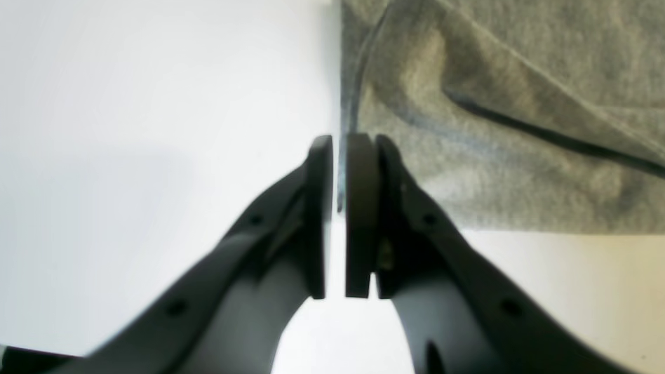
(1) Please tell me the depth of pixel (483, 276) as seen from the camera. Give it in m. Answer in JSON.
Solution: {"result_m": 0.067}
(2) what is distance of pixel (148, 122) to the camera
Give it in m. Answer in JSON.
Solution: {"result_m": 0.186}
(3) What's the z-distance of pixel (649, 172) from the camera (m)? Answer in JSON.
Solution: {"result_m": 0.174}
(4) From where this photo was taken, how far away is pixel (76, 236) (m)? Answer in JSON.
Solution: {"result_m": 0.195}
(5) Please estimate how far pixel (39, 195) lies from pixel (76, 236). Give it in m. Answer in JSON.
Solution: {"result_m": 0.027}
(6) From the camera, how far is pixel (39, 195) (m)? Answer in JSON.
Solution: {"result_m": 0.195}
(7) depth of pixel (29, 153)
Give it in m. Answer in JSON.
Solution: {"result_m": 0.193}
